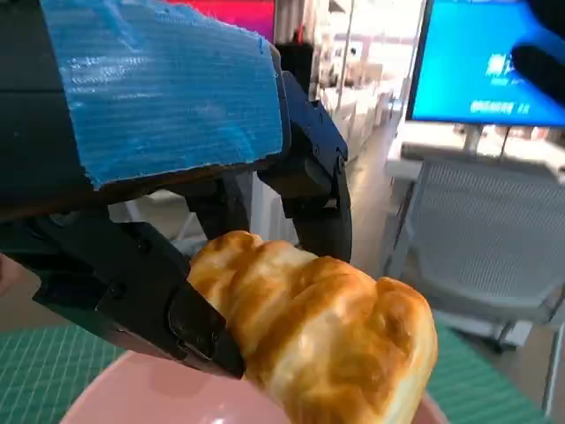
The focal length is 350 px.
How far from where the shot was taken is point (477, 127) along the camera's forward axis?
3.691ft

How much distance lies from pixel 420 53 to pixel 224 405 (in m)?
1.12

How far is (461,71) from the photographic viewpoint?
1047 millimetres

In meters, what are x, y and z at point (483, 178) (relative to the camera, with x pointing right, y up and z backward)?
(0.498, 0.087, -0.847)

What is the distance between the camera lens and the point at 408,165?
0.91 meters

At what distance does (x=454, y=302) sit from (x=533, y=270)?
0.706ft

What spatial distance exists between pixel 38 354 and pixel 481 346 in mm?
1525

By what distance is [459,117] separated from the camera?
1097 millimetres

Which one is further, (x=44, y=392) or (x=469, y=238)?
(x=469, y=238)

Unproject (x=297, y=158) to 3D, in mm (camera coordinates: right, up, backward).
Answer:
(6, 21, -128)

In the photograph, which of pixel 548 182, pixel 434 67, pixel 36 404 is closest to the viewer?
pixel 36 404

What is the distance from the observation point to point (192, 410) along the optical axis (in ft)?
0.75

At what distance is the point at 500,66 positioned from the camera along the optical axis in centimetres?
102.9

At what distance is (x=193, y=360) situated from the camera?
96 millimetres

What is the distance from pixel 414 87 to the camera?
1.08m

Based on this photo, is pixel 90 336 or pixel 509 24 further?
pixel 509 24

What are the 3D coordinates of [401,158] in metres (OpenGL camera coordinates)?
(0.322, 0.149, -0.927)

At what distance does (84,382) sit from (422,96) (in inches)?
44.39

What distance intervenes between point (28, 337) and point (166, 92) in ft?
1.29

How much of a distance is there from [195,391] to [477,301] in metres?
0.96

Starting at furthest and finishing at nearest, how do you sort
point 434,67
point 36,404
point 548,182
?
1. point 434,67
2. point 548,182
3. point 36,404

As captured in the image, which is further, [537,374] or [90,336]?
[537,374]

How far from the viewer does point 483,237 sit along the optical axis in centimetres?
89.4
